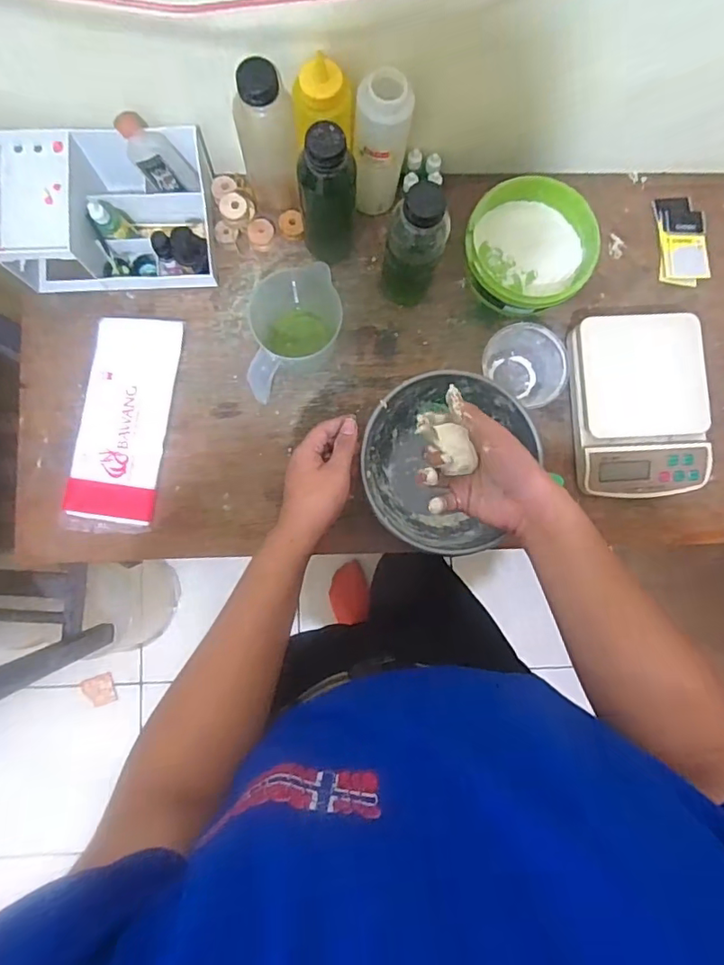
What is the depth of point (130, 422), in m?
0.668
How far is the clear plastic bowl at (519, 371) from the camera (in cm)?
68.4
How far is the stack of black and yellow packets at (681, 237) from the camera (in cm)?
71.7
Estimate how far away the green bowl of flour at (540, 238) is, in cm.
69.2
